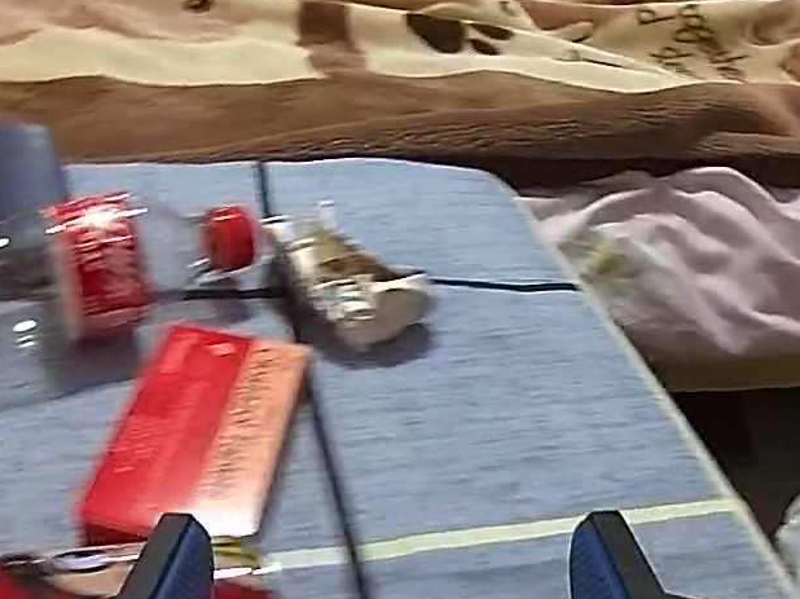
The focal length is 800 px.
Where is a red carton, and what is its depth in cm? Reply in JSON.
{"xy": [201, 439], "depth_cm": 27.3}
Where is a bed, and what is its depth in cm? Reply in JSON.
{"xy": [408, 38], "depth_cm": 90.5}
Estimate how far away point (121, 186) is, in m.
0.440
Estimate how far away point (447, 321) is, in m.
0.376
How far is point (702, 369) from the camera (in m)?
0.734
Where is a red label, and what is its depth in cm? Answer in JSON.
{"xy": [71, 271], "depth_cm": 29.6}
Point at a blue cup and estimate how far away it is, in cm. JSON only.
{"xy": [20, 174], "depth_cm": 39.5}
